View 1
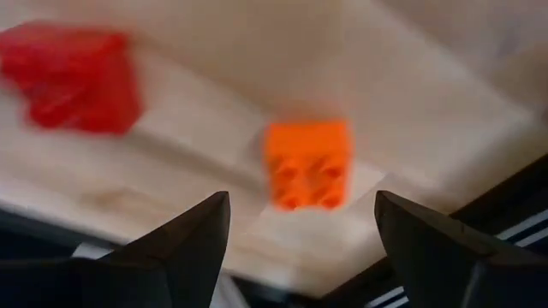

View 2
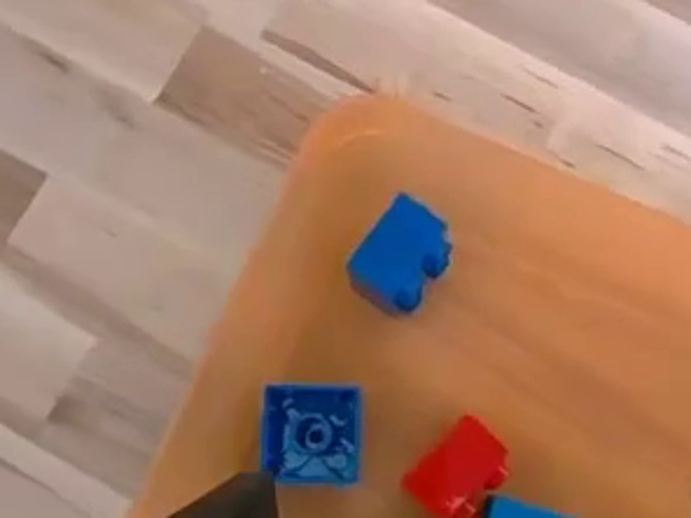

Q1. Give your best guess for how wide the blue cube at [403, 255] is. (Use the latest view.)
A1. My estimate is 2.9 cm.

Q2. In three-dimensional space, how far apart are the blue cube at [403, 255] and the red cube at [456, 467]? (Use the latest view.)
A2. Somewhere around 7.2 cm.

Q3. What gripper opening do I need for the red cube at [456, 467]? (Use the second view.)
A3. I'd say 2.2 cm.

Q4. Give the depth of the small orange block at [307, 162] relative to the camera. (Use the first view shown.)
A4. About 11.0 cm.

